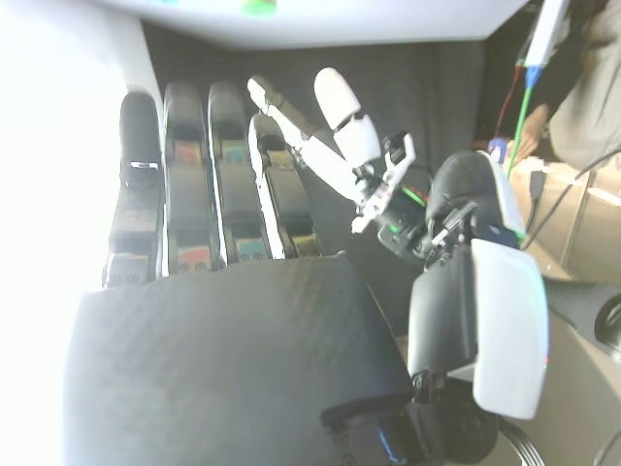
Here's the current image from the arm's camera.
Find the distance between the spot at pixel (600,310) and the camera. Report lengths in centimeters.
40.6
